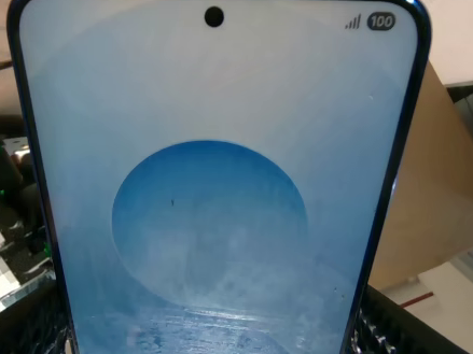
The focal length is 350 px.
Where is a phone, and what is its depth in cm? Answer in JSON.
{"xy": [220, 97], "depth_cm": 6.6}
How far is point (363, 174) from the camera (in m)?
0.071
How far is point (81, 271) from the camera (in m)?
0.084
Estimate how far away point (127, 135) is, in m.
0.070
